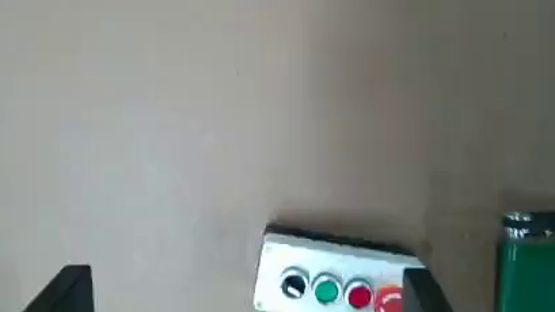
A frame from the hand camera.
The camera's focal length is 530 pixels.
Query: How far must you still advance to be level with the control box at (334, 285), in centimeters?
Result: The control box at (334, 285): 34.6 cm.
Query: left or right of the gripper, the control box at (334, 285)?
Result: For the control box at (334, 285), it's right.
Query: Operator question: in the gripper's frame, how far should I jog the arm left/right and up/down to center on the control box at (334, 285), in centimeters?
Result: It's 5.7 cm right and 17.3 cm down.
